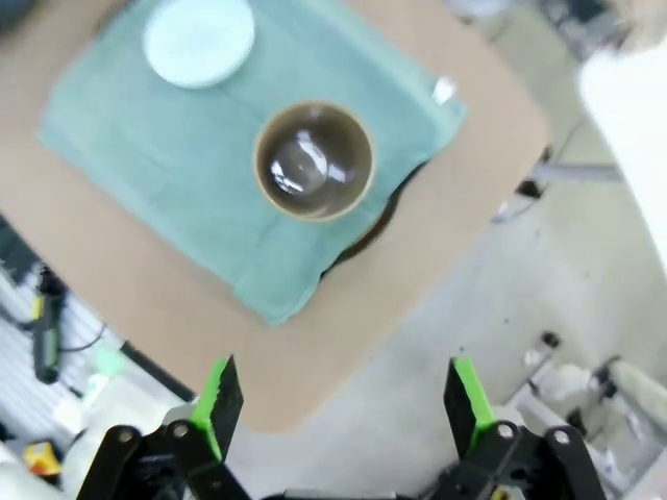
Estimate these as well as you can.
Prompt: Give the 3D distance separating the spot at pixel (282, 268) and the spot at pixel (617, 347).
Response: 81.8 inches

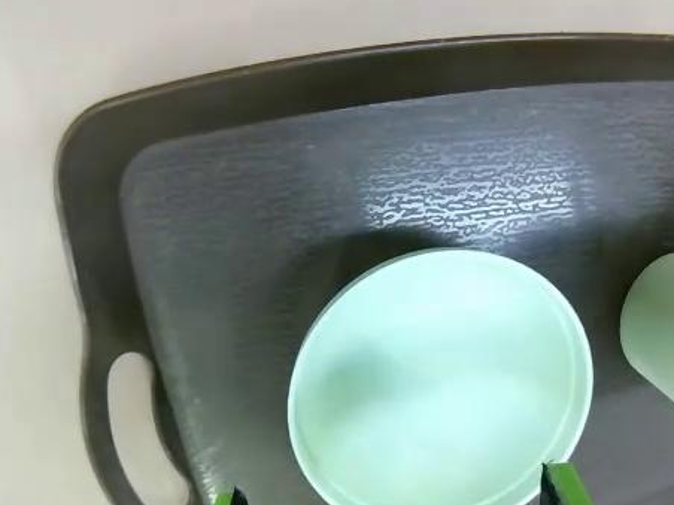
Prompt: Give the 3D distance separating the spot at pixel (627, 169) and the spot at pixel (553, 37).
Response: 3.0 inches

